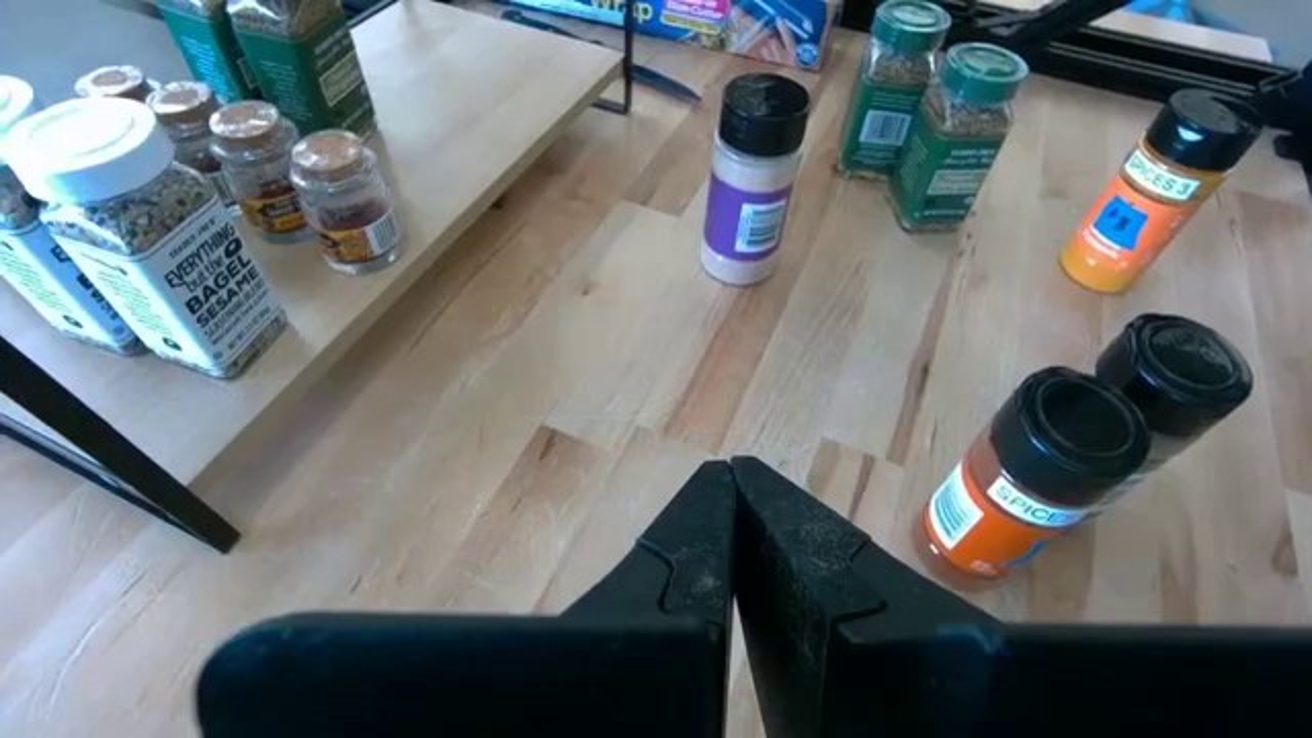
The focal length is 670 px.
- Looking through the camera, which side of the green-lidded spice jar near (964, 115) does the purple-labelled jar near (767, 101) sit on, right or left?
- left
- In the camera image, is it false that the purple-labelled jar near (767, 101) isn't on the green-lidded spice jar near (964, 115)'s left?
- yes
